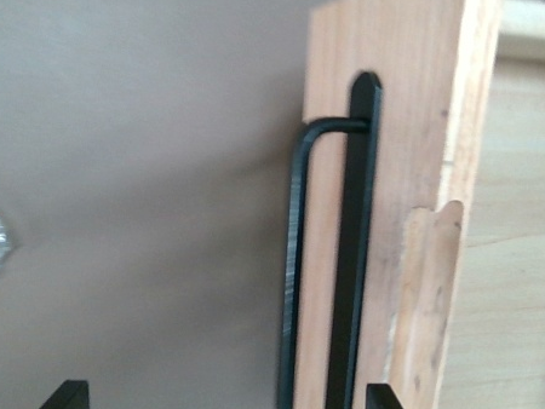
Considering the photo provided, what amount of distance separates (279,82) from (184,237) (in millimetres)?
174

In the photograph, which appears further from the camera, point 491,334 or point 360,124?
point 491,334

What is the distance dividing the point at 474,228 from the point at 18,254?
0.377 metres

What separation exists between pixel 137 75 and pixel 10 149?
0.412ft

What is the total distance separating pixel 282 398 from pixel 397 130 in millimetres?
142

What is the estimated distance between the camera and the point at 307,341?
0.915 ft

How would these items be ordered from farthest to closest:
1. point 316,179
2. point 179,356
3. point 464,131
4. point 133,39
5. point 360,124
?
point 179,356
point 133,39
point 316,179
point 360,124
point 464,131

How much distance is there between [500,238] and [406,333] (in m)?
0.172

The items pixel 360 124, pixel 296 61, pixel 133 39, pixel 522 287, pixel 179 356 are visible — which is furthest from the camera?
pixel 179 356

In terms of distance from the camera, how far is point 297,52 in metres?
0.446

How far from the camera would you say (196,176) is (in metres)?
0.445

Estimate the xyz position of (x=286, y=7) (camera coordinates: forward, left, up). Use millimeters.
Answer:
(434, -12, 180)

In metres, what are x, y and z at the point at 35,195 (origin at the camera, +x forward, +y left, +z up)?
(0.408, 0.210, 0.008)

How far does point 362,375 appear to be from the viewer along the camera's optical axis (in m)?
0.221

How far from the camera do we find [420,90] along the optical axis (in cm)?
17.7

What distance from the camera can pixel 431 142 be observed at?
170mm

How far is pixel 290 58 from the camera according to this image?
0.445 m

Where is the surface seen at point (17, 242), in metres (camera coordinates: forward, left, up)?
(0.412, 0.228, -0.034)

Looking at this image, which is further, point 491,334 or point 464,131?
point 491,334

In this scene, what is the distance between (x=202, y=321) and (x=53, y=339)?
0.144 m

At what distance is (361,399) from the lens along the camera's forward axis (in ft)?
0.735

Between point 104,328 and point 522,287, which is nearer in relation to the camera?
point 522,287

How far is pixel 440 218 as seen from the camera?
0.172 m
